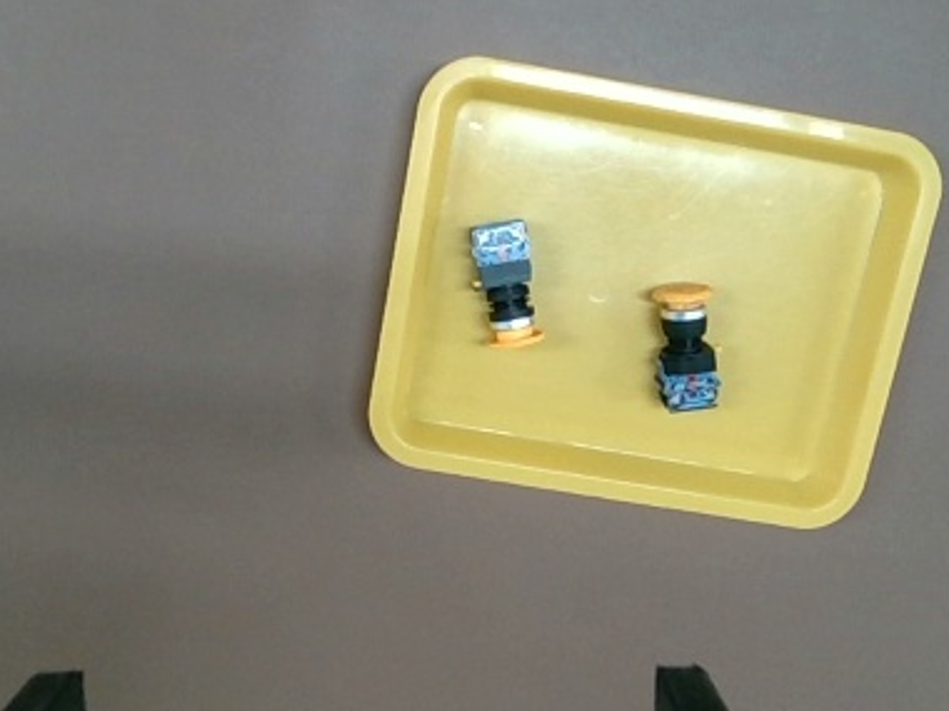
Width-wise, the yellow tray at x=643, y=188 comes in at 330 mm.
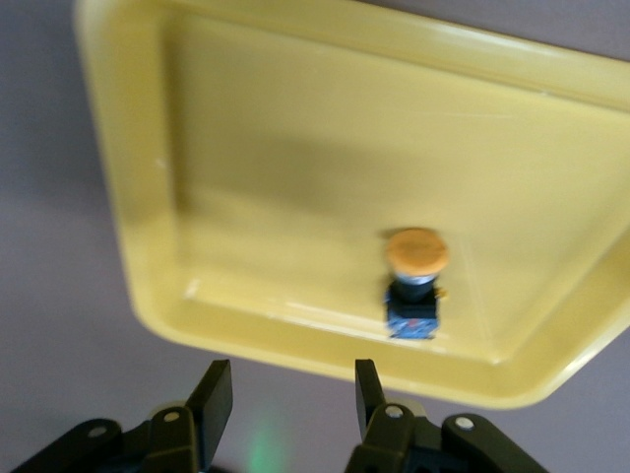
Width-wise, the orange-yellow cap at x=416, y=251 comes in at 36 mm.
